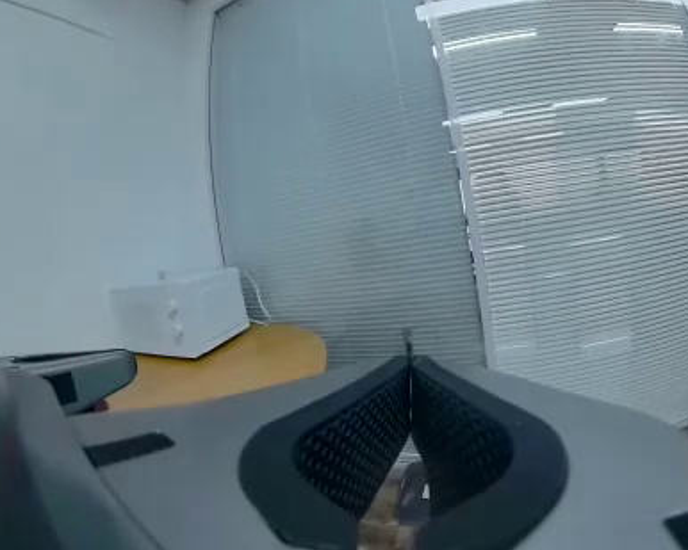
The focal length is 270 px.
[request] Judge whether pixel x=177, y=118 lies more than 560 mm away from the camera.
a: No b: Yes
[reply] b
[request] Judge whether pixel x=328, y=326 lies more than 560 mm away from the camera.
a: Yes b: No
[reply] a
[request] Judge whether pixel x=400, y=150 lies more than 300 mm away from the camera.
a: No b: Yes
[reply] b
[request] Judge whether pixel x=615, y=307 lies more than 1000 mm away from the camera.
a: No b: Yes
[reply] a
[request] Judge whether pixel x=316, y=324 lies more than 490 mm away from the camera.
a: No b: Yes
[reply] b
